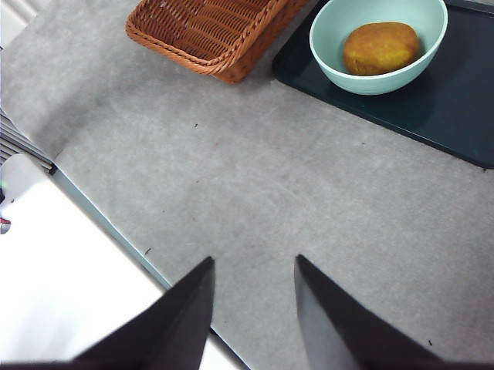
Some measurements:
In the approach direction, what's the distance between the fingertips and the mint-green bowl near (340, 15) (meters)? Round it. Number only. 0.31
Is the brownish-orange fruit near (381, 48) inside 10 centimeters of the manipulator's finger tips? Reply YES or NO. NO
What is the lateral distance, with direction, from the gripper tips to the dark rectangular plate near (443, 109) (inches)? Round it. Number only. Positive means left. -7
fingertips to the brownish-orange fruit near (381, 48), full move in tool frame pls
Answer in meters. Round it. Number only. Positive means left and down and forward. (-0.12, -0.07, 0.24)
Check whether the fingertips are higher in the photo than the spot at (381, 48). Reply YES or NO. NO
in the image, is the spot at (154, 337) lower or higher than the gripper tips lower
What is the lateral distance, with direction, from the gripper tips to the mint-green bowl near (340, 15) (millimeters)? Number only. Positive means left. -92
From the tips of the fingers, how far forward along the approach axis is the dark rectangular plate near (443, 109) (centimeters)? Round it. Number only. 23
